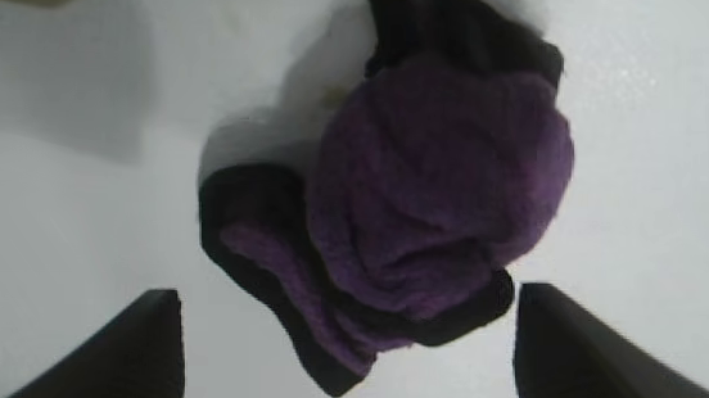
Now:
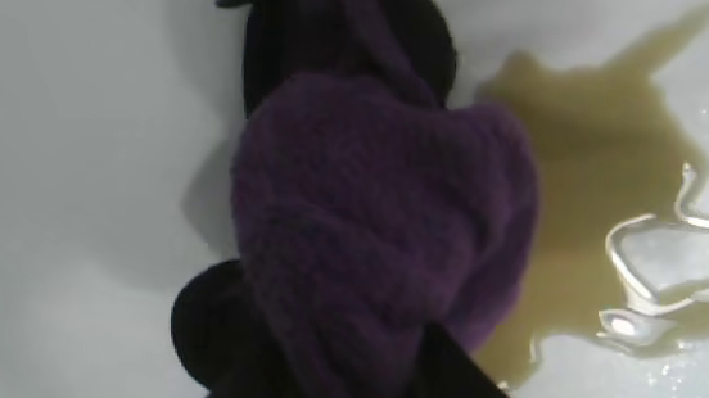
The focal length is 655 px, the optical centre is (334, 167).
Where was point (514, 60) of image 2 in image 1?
out of view
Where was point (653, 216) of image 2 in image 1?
out of view
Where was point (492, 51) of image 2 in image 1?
out of view
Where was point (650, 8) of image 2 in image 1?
out of view
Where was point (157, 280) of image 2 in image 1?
out of view
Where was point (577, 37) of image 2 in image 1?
out of view
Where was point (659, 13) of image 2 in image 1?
out of view
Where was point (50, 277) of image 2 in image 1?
out of view
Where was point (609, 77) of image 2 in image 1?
out of view
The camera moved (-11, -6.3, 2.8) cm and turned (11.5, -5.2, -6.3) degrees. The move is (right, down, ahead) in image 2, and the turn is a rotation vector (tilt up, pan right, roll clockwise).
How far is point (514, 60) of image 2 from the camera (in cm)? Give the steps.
Match in image 1: out of view, so can't triangulate
Depth ≈ 12.2 cm
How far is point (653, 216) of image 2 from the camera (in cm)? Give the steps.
Match in image 1: out of view, so can't triangulate
Depth ≈ 12.6 cm
